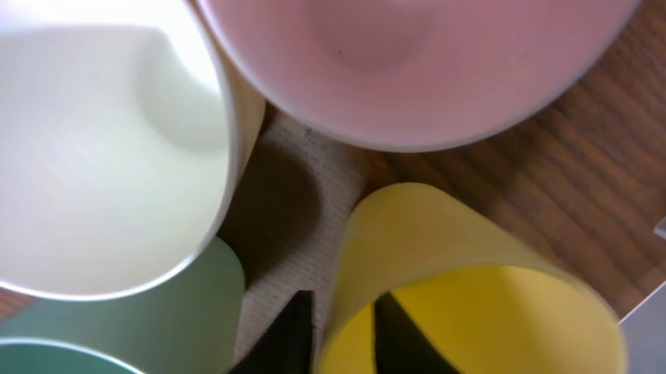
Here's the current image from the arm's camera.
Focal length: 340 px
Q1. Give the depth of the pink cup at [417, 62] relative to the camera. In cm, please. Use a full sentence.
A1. The pink cup at [417, 62] is at a depth of 13.6 cm.

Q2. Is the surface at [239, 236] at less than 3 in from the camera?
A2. no

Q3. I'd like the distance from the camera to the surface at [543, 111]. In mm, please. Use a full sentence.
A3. In this image, the depth of the surface at [543, 111] is roughly 145 mm.

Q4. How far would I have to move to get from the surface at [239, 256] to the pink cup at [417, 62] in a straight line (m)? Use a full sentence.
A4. The surface at [239, 256] and the pink cup at [417, 62] are 0.120 m apart.

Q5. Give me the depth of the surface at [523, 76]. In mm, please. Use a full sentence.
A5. The surface at [523, 76] appears at a camera distance of 69 mm.

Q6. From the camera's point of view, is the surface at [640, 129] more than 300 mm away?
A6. no

